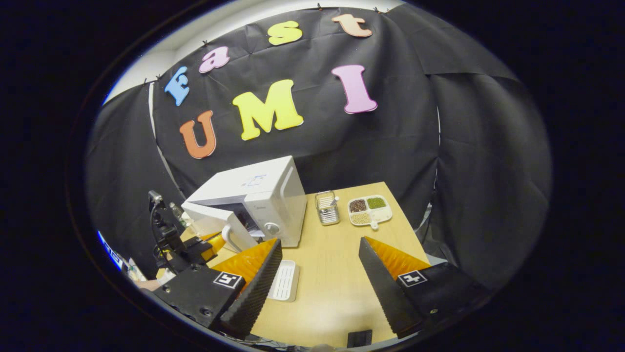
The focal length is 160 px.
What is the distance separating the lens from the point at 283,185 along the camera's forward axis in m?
0.467

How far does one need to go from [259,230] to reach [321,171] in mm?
482

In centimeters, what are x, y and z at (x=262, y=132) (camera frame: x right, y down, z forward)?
(-29.4, -28.9, 79.2)

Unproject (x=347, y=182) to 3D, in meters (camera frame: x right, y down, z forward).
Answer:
(0.179, 0.018, 0.871)

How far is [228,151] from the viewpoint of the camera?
829 millimetres

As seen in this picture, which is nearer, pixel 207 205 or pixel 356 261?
pixel 356 261

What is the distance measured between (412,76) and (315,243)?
1037 millimetres

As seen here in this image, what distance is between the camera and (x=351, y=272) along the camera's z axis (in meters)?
0.347

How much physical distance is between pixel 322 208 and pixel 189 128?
102.5 centimetres

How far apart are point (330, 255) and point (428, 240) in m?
1.102

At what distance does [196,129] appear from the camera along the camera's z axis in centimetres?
74.8

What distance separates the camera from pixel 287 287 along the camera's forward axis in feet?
0.995

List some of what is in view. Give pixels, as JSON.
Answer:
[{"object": "small wire basket", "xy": [327, 208]}]

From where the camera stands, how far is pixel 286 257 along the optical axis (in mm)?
445

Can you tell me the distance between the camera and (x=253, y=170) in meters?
0.575

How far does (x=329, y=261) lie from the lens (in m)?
0.400

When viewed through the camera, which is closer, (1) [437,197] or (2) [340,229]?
(2) [340,229]
